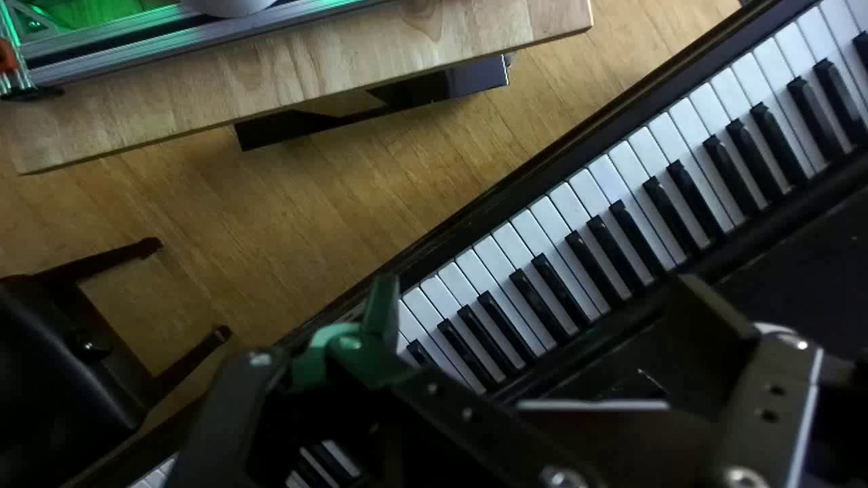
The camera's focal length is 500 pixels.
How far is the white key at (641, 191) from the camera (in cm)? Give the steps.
Actual size ~ 14.1 cm
Opposite edges: (617, 144), (677, 263)
Apparent size = sqrt((677 - 617)**2 + (263 - 144)**2) = 133 px
Distance = focal length * actual size / apparent size = 500 * 14.1 / 133 = 53.0 cm
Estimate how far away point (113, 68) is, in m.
0.47
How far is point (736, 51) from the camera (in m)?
0.47
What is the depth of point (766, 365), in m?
0.11
